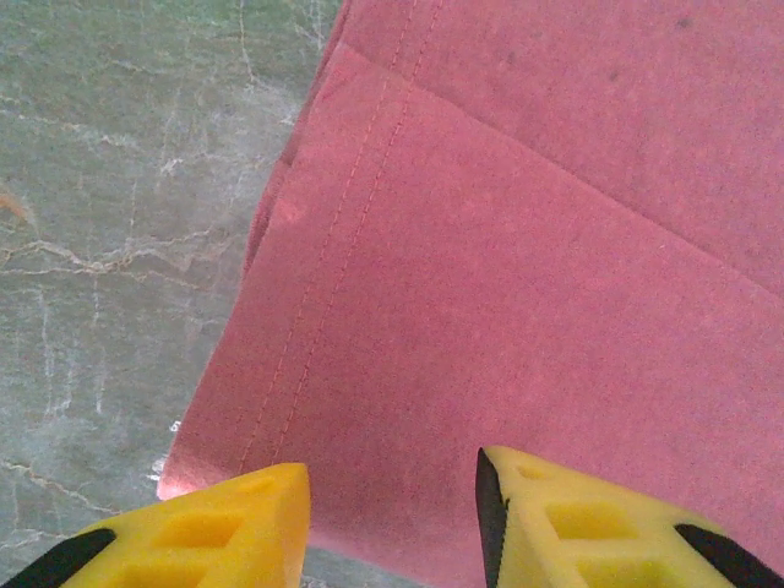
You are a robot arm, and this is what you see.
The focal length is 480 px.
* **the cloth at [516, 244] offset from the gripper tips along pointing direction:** 5.5 centimetres
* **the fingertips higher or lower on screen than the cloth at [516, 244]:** Lower
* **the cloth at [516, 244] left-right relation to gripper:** Right
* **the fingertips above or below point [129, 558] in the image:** Above
